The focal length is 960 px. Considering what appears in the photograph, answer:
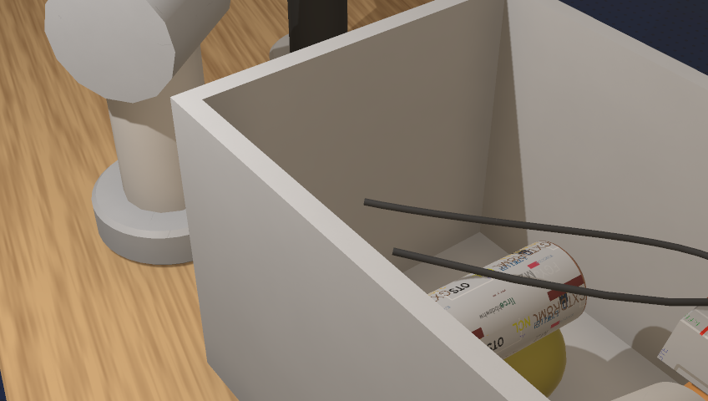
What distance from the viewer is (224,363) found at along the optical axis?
64.7cm

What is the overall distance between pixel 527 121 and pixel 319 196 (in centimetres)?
16.1

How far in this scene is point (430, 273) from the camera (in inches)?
29.34

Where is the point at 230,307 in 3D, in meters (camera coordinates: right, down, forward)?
(-0.076, 0.066, 0.594)

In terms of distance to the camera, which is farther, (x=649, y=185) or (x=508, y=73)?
(x=508, y=73)

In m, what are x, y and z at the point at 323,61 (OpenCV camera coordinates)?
(-0.018, -0.084, 0.581)

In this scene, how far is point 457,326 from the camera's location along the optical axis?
40.3 cm

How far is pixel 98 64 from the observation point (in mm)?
660

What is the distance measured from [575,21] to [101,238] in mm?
409

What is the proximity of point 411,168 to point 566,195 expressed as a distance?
0.364 feet

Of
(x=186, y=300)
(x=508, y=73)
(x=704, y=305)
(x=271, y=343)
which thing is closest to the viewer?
(x=704, y=305)

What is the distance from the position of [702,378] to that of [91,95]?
2.201 feet

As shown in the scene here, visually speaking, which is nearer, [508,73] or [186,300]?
[508,73]

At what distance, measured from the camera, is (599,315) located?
700 mm

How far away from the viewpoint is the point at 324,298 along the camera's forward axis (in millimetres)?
475

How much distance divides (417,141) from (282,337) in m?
0.20

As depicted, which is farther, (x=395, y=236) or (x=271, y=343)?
(x=395, y=236)

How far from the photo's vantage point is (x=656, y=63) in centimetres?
57.0

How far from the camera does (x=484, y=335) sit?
1.745ft

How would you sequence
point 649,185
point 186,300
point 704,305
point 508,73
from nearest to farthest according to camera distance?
point 704,305, point 649,185, point 508,73, point 186,300

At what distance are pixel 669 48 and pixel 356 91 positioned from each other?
1935mm

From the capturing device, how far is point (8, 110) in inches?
36.66

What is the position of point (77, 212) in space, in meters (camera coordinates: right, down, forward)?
(-0.232, 0.010, 0.810)
